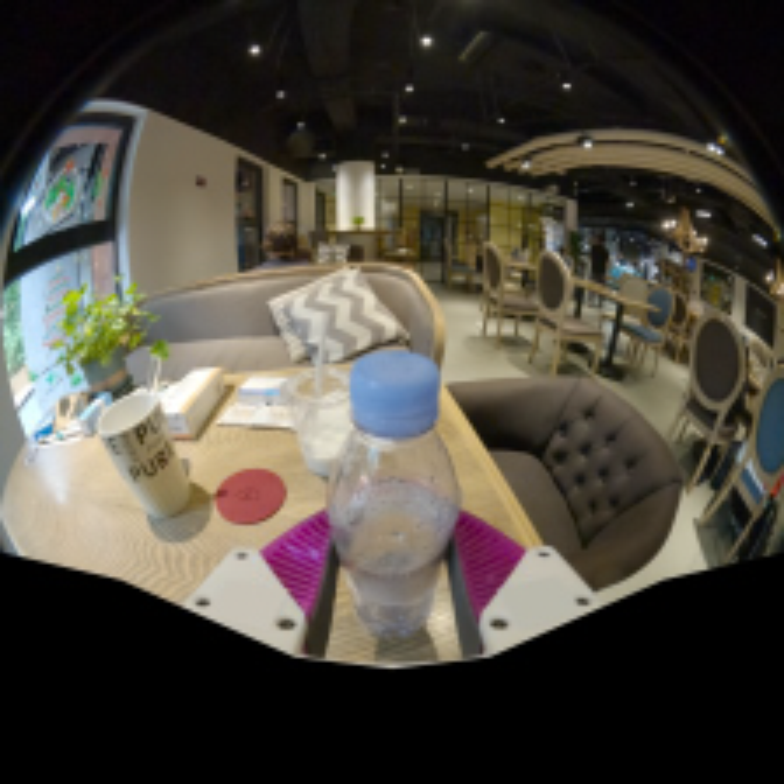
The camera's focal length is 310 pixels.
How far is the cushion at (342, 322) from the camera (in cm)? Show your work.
Real size ≈ 35.3 cm
Endpoints: (304, 347), (375, 302)
Size in the image = sqrt((375 - 304)^2 + (347 - 302)^2) = 84 px
Depth = focal length * real size / size in the image = 310 * 35.3 / 84 = 130.3 cm
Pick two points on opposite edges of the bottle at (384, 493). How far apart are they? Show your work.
Real size ≈ 4.5 cm
Endpoints: (330, 493), (460, 493)
Size in the image = 460 - 330 = 130 px
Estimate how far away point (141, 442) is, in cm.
22.1
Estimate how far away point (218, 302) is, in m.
1.357
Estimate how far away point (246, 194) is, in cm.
304.8
